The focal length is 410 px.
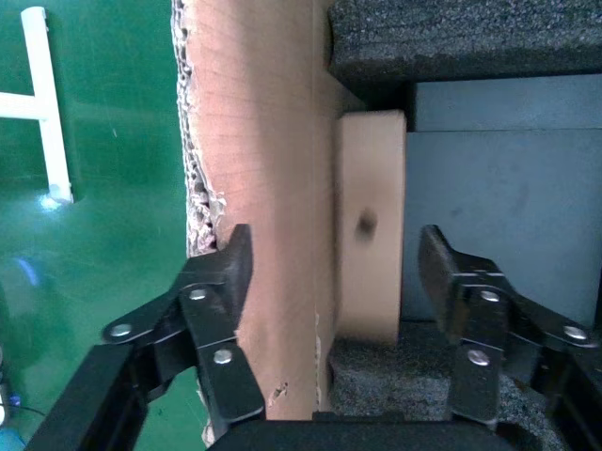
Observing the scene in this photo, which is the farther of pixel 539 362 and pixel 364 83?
pixel 364 83

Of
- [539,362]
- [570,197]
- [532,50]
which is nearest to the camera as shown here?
[539,362]

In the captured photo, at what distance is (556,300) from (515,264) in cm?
4.7

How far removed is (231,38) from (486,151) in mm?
235

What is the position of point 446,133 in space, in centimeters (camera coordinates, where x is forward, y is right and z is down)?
(32.6, 11.7, -7.4)

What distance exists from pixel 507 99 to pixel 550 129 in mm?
39

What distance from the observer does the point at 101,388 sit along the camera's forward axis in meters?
0.086

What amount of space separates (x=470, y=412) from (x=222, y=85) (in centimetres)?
13.9

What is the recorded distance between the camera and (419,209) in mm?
352

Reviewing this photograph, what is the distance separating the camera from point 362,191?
319 mm

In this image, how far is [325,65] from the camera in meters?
0.278

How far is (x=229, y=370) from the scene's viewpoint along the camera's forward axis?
90 millimetres

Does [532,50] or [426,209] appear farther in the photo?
[426,209]

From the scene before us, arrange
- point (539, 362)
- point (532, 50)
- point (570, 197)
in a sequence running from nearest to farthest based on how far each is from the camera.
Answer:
point (539, 362)
point (532, 50)
point (570, 197)

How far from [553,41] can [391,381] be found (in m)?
0.245

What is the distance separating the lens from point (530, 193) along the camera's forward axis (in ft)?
1.054

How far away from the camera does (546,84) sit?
0.943 feet

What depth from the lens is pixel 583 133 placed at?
0.971ft

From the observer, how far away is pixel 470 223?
34.3cm

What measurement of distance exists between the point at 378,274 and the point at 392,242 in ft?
0.101

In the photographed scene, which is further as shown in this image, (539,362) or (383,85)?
(383,85)

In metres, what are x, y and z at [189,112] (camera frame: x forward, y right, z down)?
(0.145, -0.039, -0.040)

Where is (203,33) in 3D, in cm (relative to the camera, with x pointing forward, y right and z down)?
(14.6, -3.4, -6.8)
